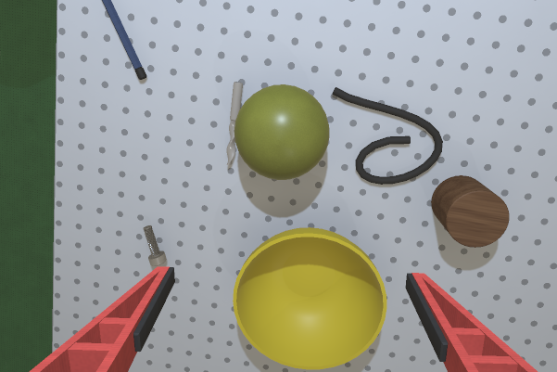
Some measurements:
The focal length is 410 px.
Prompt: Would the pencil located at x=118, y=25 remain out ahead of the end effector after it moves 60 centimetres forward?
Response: No.

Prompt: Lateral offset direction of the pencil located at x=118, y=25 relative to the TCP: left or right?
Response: Left.

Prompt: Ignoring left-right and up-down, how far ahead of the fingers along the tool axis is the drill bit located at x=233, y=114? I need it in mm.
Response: Approx. 243 millimetres.

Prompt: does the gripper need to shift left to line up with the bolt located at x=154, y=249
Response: Yes.

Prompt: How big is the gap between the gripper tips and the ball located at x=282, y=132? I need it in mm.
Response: Approx. 177 millimetres.

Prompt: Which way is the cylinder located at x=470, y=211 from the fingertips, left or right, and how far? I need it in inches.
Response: Right: 5.4 inches.

